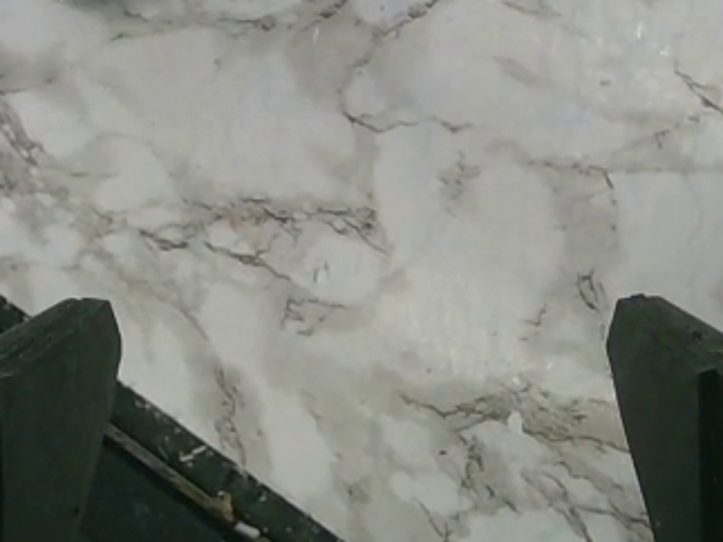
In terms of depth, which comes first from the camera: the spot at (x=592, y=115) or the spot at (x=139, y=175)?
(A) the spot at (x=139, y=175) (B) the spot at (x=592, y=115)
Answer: B
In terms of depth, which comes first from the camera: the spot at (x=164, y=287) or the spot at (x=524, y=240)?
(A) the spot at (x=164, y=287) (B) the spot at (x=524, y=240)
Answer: B
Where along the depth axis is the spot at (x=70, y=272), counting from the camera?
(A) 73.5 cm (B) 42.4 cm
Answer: B
